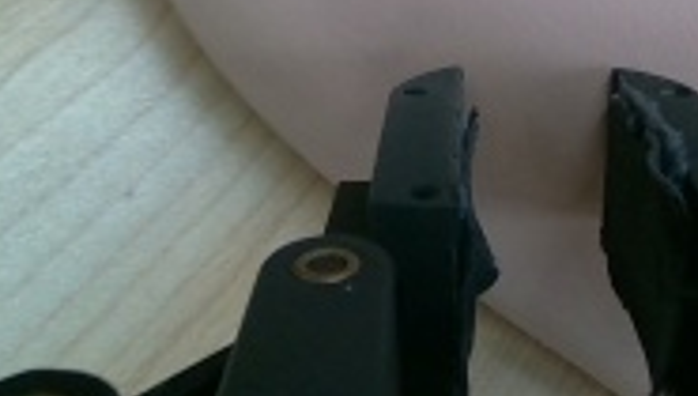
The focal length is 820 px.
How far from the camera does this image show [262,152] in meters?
0.145

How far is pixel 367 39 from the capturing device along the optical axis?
10.9 cm

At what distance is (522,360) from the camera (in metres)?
0.148

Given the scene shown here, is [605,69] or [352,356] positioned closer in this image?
[352,356]

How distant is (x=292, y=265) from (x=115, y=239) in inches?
2.80

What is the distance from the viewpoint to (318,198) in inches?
5.73

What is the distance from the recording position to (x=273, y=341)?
0.213ft

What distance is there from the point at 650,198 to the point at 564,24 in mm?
25

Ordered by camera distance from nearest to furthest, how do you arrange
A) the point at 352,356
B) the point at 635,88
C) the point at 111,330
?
the point at 352,356, the point at 635,88, the point at 111,330

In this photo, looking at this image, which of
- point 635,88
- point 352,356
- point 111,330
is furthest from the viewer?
point 111,330

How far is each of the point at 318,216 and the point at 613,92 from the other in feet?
0.213

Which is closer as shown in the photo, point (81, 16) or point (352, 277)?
point (352, 277)

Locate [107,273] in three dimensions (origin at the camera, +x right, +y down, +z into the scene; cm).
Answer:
(-3.7, 1.1, 13.6)

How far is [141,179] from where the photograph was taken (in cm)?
14.0

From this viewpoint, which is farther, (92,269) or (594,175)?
(92,269)

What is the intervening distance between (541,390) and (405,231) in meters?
0.084

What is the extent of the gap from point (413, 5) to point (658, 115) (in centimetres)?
3.4

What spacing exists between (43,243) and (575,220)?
0.082 m

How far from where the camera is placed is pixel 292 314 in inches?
2.67

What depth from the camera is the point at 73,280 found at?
0.441 ft

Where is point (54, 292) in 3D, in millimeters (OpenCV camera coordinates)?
(-44, 14, 134)

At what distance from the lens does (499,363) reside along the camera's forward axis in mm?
147

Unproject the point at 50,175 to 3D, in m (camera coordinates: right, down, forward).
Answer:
(-0.047, -0.004, 0.137)
